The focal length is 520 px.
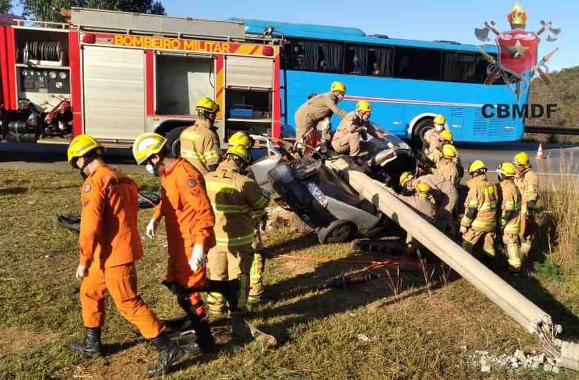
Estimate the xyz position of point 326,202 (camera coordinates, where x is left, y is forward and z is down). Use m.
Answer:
(-0.45, 6.36, 0.15)

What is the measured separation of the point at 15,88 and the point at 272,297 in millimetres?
8263

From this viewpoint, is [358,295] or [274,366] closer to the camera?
[274,366]

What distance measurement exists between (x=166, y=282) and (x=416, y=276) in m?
3.08

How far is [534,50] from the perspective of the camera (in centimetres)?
1750

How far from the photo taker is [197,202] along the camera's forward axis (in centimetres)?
356

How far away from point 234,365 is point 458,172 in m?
5.28

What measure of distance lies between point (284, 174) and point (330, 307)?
6.51 ft

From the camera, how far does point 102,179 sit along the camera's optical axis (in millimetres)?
3346

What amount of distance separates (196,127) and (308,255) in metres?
2.00

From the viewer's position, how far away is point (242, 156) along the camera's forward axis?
4.24 meters

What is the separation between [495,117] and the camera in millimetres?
16828

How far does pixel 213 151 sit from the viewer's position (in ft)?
18.6

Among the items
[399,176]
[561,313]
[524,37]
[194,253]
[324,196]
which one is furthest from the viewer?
[524,37]

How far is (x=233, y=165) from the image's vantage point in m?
4.27

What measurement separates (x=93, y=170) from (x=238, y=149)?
1.20 m

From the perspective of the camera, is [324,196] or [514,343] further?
[324,196]

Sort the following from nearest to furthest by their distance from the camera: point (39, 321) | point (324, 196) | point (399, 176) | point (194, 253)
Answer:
point (194, 253)
point (39, 321)
point (324, 196)
point (399, 176)

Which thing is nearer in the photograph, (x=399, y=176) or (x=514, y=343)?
(x=514, y=343)

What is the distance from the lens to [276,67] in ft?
36.3

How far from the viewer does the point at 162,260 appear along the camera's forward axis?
5871 millimetres

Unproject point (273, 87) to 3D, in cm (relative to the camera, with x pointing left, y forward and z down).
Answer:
(34, 1107, -217)

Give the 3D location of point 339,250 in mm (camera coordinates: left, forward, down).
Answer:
(-621, 6461, 751)
